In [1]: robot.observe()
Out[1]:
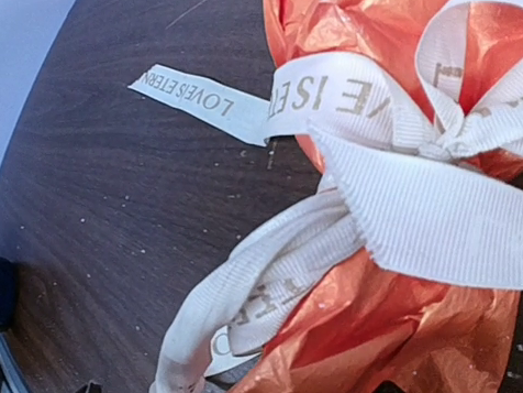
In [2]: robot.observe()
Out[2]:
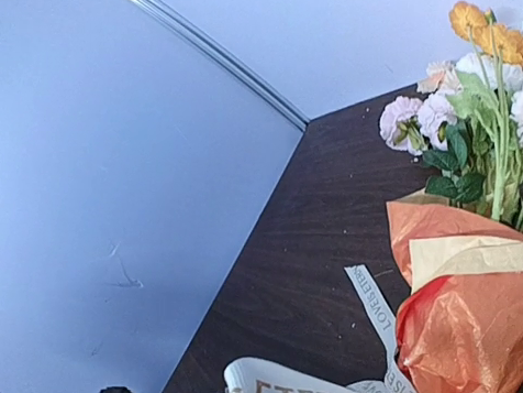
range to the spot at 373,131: 0.611 m
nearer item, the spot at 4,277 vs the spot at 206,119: the spot at 4,277
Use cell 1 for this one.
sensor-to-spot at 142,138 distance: 0.249 m
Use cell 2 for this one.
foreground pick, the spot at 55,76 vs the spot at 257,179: the spot at 55,76
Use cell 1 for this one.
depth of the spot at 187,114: 0.228 m
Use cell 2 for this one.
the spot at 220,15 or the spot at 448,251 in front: the spot at 448,251
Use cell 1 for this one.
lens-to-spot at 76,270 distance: 0.253 m
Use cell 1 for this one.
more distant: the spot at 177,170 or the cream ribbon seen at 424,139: the spot at 177,170
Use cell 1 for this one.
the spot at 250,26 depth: 0.220 m
